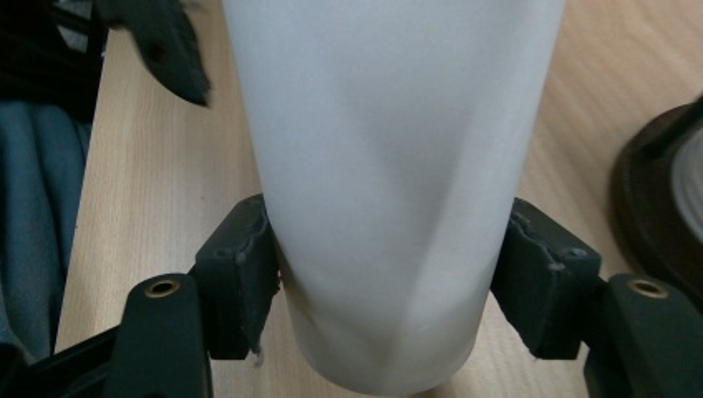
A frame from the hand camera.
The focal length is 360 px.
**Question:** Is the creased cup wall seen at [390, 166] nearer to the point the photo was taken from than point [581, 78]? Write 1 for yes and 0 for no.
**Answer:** 1

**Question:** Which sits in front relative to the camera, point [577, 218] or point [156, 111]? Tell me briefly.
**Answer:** Point [577, 218].

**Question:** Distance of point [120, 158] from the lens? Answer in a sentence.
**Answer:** The depth is 18.9 centimetres.

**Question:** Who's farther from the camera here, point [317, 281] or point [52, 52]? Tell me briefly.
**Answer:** Looks like point [52, 52].

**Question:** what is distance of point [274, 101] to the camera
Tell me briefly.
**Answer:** 5.8 centimetres, roughly.

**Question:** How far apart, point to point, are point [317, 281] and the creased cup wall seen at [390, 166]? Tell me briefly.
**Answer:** Just about 3.1 centimetres.

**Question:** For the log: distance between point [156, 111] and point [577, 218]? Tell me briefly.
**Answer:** Straight line: 22.0 centimetres.

